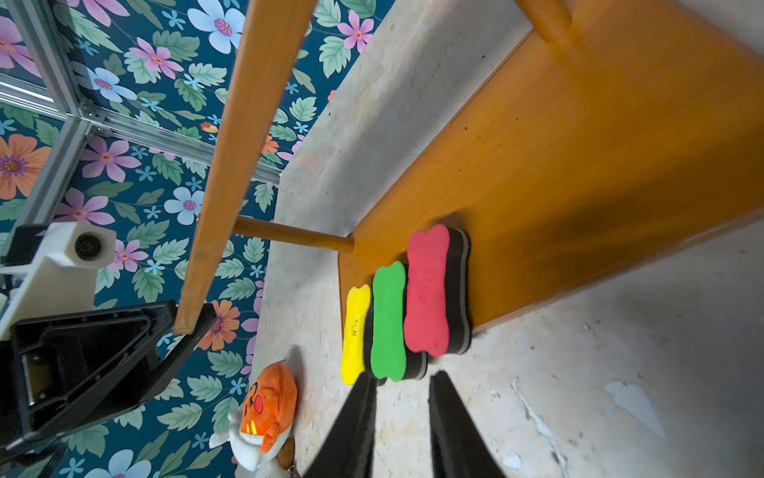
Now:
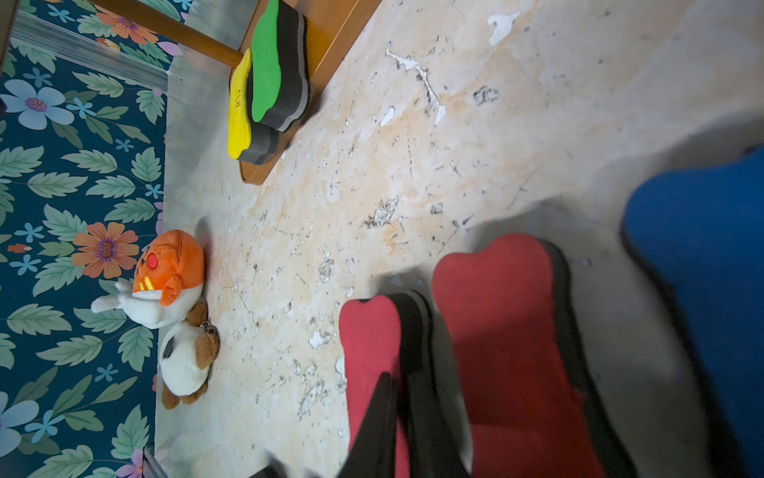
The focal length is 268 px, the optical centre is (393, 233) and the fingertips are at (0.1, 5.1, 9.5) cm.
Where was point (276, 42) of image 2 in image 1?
[402, 312]
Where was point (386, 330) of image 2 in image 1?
out of view
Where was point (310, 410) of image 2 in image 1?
out of view
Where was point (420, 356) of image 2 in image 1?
out of view
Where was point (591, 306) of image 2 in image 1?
out of view
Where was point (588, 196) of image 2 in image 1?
out of view
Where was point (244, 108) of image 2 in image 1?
[361, 346]
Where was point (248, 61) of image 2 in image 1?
[368, 300]
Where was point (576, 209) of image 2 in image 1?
out of view
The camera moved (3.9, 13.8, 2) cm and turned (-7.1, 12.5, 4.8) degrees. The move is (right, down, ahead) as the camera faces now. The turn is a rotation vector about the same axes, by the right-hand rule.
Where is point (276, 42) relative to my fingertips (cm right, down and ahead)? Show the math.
Match in image 1: (402, 312)
Lens distortion: small
Corrected for the turn = (402, 312) rotated by (7.1, -12.5, -4.8) degrees = (349, 279)
Disparity in y = 279 - 42 = 237 px
Pixels from centre = 279 - 233 = 46 px
Depth = (focal length × move down - pixels from centre × move ahead) / disparity = (268 × 13.8 - 46 × 2) / 237 = (3698.4 - 92) / 237 = 3606.4 / 237 = 15.2 cm
Right of the camera ≈ -6.7 cm
Down from the camera ≈ -10.2 cm
From the fingertips = (right, down, depth) - fingertips = (-6.7, -10.2, 15.2) - (0.1, 5.1, 9.5) = (-6.8, -15.3, 5.7) cm
Between the fingers? no
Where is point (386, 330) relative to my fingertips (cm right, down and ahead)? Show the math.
Match in image 1: out of view, so can't triangulate
Depth ≈ 9.5 cm
Right of the camera ≈ -0.2 cm
Down from the camera ≈ 3.2 cm
From the fingertips = (right, down, depth) - fingertips = (-0.2, 3.2, 9.5) - (0.1, 5.1, 9.5) = (-0.3, -1.9, 0.0) cm
Between the fingers? maybe
